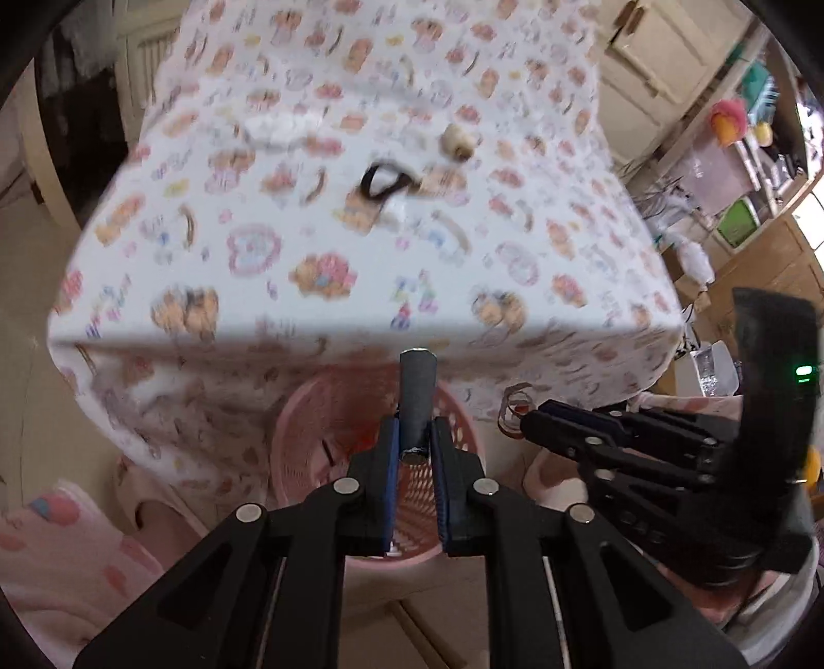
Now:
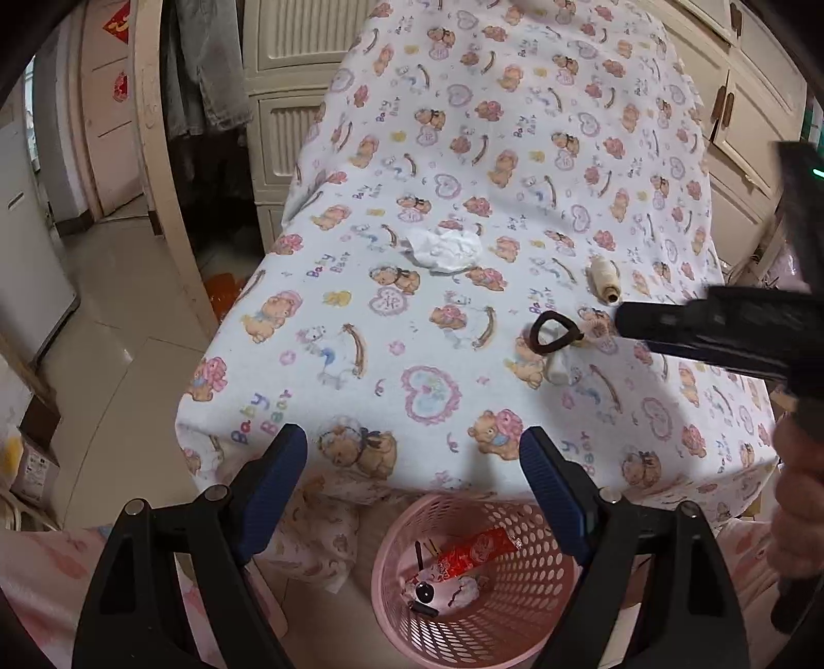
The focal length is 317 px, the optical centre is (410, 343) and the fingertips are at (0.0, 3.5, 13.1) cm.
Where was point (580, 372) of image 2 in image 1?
[419, 218]
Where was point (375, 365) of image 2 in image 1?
[203, 235]
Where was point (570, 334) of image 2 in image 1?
[402, 181]
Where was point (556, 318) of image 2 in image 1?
[386, 167]
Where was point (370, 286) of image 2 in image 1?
[207, 173]
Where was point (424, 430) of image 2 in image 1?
[244, 282]
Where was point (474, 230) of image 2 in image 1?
[320, 112]
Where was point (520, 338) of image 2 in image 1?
[352, 193]
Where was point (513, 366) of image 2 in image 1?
[341, 215]
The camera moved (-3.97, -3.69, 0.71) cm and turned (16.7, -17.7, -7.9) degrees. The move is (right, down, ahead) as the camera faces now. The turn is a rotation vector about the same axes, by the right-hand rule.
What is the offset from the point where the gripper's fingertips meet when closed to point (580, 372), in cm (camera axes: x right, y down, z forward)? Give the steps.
Match in image 1: (419, 218)
Lens distortion: too large to triangulate
Depth by eye ≈ 19.0 cm
Right of the camera ≈ 11.4 cm
Down from the camera ≈ 1.9 cm
From the fingertips = (right, down, depth) − fingertips = (11.4, 1.9, 19.0) − (0.0, 3.5, 13.1) = (11.4, -1.6, 5.9) cm
Between the fingers? no
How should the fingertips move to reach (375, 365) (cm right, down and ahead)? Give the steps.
Match in image 1: (203, 235)
Lens distortion: too large to triangulate
Depth by eye ≈ 17.6 cm
Right of the camera = (x − centre x) × depth / focal length = (375 − 410) × 17.6 / 317 = -1.9 cm
Down from the camera = (y − centre y) × depth / focal length = (365 − 343) × 17.6 / 317 = 1.2 cm
From the fingertips = (right, down, depth) − fingertips = (-1.9, 1.2, 17.6) − (0.0, 3.5, 13.1) = (-1.9, -2.3, 4.5) cm
Between the fingers? no
